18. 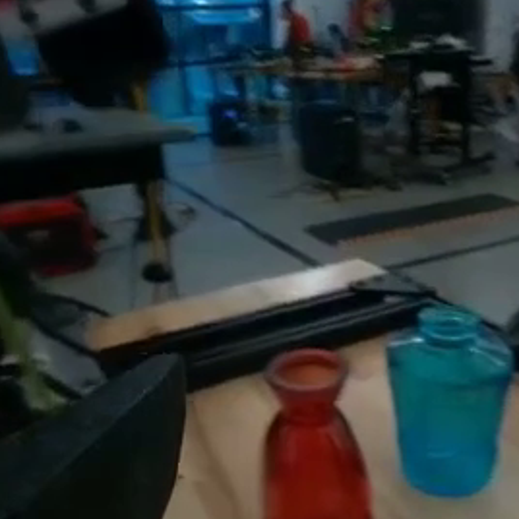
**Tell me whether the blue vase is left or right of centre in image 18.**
Right

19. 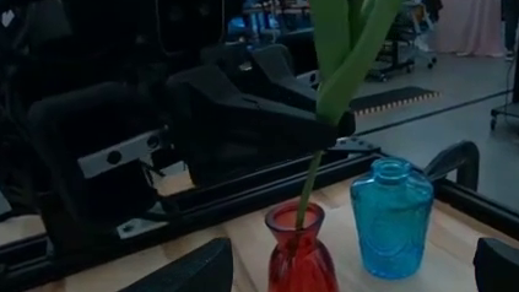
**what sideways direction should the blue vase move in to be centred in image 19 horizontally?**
Left

